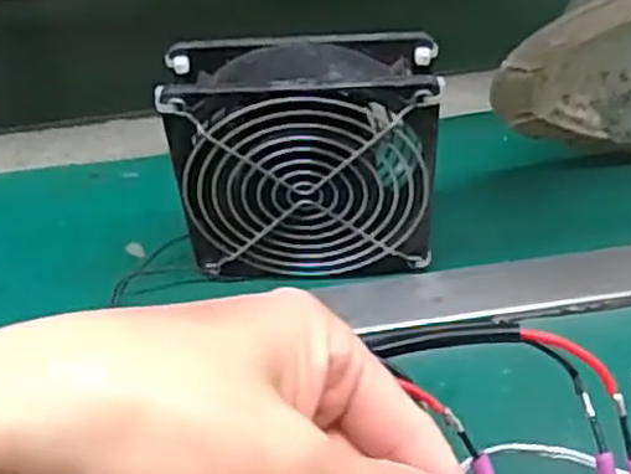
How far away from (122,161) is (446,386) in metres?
0.241

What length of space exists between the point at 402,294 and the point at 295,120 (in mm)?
111

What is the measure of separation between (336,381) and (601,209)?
1.040 feet

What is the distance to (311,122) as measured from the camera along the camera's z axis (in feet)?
1.134

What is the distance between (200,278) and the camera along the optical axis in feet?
1.369

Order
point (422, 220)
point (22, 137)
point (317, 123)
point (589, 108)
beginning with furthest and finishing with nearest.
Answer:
point (22, 137) > point (589, 108) > point (422, 220) > point (317, 123)

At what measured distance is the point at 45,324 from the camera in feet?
0.544

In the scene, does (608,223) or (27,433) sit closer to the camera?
(27,433)

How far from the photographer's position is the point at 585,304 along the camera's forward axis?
0.396m

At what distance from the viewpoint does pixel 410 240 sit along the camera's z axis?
39.7 cm

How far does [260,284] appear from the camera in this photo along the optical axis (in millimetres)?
421

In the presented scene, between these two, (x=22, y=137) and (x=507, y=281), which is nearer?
(x=507, y=281)

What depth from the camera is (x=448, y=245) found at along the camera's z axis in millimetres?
448

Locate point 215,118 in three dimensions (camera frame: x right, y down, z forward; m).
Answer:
(-0.043, -0.051, 0.342)

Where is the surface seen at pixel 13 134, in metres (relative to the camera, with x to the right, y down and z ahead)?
(-0.196, -0.066, 0.516)

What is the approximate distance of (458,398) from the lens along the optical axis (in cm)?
37.5

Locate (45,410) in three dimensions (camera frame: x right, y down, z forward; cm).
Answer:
(-5.1, 3.2, 14.9)

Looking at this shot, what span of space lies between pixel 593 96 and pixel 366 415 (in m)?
0.303

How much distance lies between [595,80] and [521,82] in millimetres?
89

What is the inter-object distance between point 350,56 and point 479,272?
0.134m

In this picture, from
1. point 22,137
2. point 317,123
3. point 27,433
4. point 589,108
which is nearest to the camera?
point 27,433

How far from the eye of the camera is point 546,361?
0.381 m

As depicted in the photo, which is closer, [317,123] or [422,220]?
[317,123]
